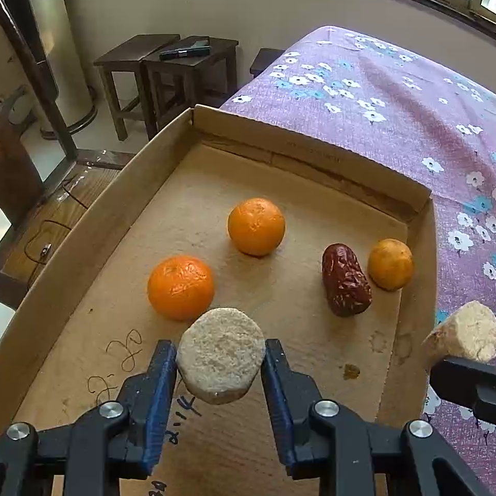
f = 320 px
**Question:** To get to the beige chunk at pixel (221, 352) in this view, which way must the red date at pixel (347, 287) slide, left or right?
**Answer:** left

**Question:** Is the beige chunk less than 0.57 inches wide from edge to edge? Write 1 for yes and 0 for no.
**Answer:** 0

